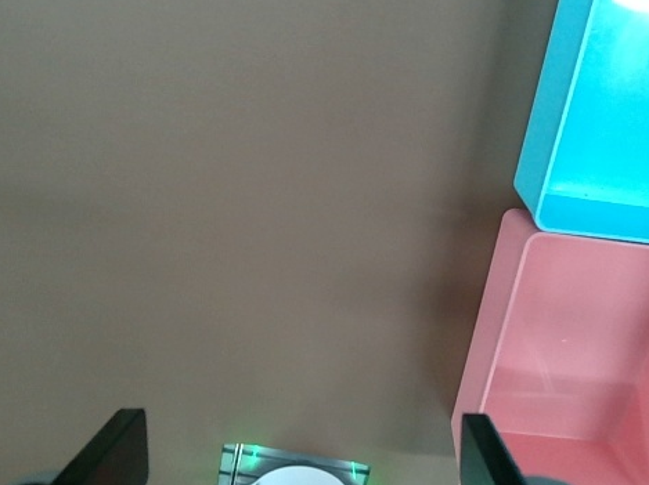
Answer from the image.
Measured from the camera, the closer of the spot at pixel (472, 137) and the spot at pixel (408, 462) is the spot at pixel (472, 137).
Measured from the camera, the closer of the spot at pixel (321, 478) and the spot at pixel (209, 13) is the spot at pixel (209, 13).
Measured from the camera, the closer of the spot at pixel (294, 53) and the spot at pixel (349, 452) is the spot at pixel (294, 53).
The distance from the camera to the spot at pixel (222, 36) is 52.1 cm.
